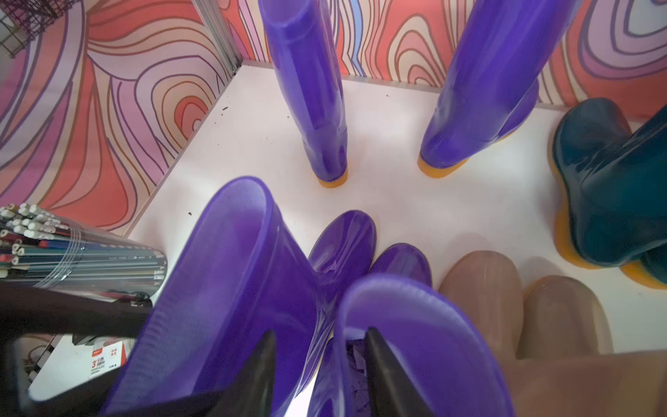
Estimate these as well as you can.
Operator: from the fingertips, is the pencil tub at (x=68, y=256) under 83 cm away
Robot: Yes.
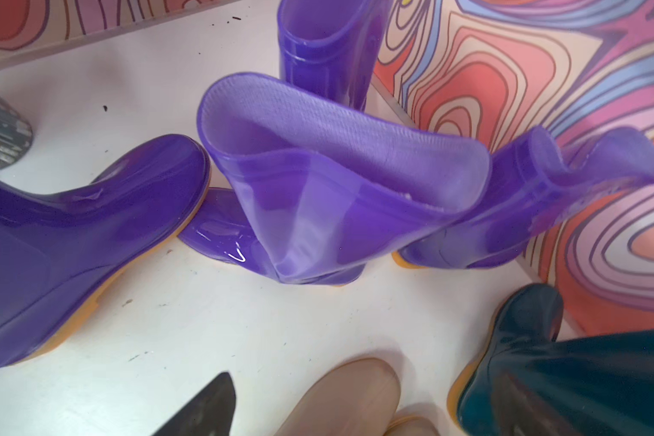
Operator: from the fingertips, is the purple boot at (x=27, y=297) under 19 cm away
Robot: No.
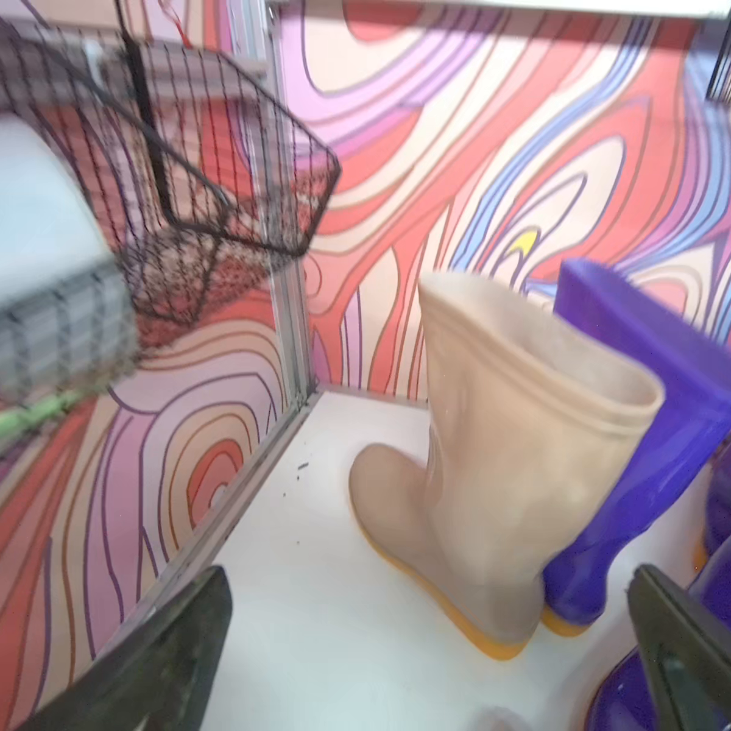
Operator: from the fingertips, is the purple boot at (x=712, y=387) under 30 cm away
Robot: Yes.
